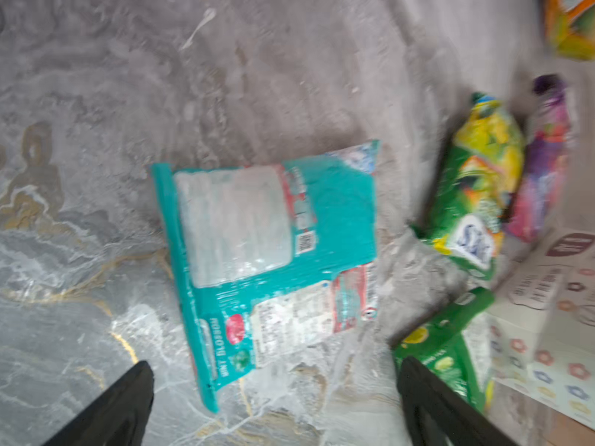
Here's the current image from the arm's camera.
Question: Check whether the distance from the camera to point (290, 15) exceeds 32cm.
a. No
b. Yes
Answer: a. No

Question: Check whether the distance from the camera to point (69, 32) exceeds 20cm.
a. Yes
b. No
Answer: b. No

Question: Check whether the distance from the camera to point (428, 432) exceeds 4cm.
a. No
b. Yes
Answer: b. Yes

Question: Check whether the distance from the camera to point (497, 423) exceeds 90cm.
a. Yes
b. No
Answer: b. No

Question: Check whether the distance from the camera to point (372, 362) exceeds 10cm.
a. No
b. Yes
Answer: b. Yes

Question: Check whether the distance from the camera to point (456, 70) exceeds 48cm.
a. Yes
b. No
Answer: b. No

